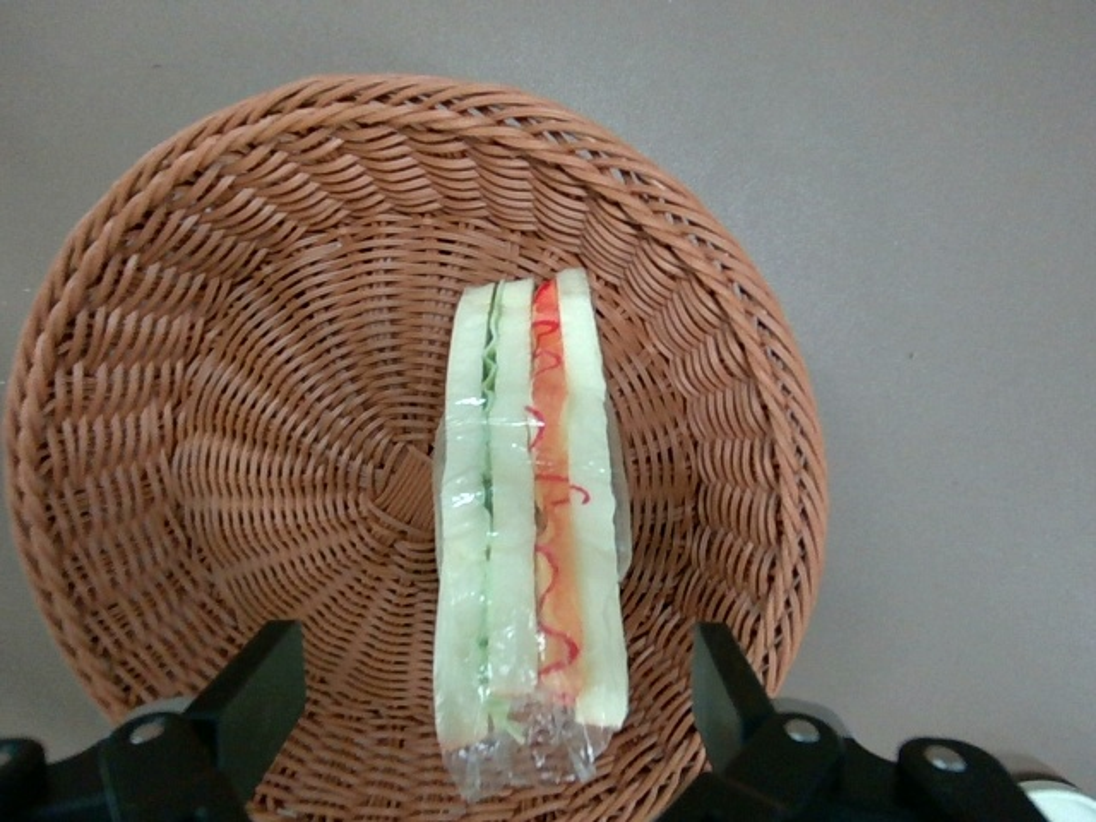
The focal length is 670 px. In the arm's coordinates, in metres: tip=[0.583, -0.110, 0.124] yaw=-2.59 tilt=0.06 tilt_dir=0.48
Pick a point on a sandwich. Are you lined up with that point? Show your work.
Sandwich: at (528, 538)
Going straight down, the gripper lands at: (505, 624)
Offset right in the picture ≈ 0.004 m
Offset up in the picture ≈ 0.016 m
Picture right, in the arm's axes = (cos(yaw), sin(yaw)) = (cos(-2.59), sin(-2.59)) = (-0.852, -0.524)
Picture up, in the arm's axes = (-sin(yaw), cos(yaw)) = (0.524, -0.852)
Move = offset right × picture right + offset up × picture up = 0.004 × (-0.852, -0.524) + 0.016 × (0.524, -0.852) = (0.005, -0.016) m
Target = tip + move = (0.583, -0.110) + (0.005, -0.016) = (0.588, -0.126) m
Distance to move = √(0.005² + (-0.016)²) = 0.017 m
Lined up (within 0.02 m)? 0.017 < 0.02, so yes
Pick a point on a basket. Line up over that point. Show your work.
Basket: at (206, 393)
Going straight down, the gripper lands at: (505, 624)
Offset right in the picture ≈ -0.135 m
Offset up in the picture ≈ 0.047 m
Picture right, in the arm's axes = (cos(yaw), sin(yaw)) = (cos(-2.59), sin(-2.59)) = (-0.852, -0.524)
Picture up, in the arm's axes = (-sin(yaw), cos(yaw)) = (0.524, -0.852)
Move = offset right × picture right + offset up × picture up = -0.135 × (-0.852, -0.524) + 0.047 × (0.524, -0.852) = (0.140, 0.031) m
Target = tip + move = (0.583, -0.110) + (0.140, 0.031) = (0.723, -0.079) m
Distance to move = √(0.140² + 0.031²) = 0.143 m
Lined up already (within 0.02 m)? 0.143 ≥ 0.02, so no
